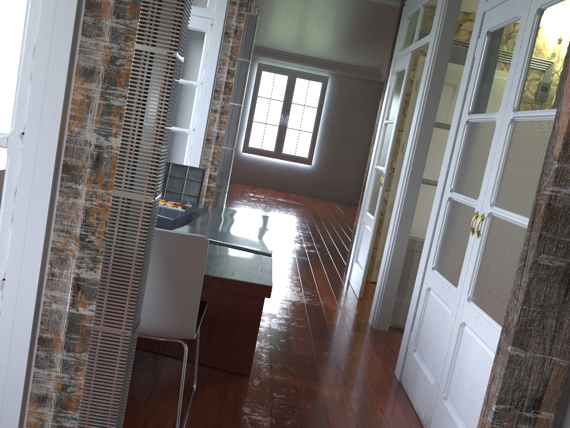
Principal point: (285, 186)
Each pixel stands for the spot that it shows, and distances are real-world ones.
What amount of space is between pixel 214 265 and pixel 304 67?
29.8 ft

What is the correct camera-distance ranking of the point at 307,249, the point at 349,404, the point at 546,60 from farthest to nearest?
1. the point at 307,249
2. the point at 349,404
3. the point at 546,60

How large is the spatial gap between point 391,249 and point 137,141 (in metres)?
2.69

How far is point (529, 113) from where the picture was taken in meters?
2.04

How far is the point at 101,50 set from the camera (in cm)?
134

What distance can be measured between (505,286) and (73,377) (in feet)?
5.34

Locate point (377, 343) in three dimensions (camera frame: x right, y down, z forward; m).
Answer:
(0.65, 1.11, 3.47)

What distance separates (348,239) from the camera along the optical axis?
6.97 metres

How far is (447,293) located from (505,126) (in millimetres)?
887

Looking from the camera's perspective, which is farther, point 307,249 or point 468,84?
point 307,249

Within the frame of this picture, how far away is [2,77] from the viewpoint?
4.50ft

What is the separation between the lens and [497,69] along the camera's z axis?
96.7 inches

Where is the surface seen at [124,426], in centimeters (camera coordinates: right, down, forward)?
(-68, 101, 208)

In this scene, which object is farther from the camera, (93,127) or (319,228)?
(319,228)

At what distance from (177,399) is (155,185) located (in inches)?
55.5

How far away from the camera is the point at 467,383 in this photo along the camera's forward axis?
7.11ft

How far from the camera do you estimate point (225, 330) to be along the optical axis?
2.67 metres

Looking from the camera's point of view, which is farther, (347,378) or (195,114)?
(195,114)

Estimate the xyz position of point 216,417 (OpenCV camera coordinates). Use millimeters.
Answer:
(-313, 1058, 2263)

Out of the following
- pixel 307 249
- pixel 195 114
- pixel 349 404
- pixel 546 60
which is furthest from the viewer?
pixel 307 249

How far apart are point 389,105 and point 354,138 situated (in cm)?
651

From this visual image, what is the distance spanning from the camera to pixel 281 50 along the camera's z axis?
10653 mm

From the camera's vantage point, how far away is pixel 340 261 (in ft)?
18.5
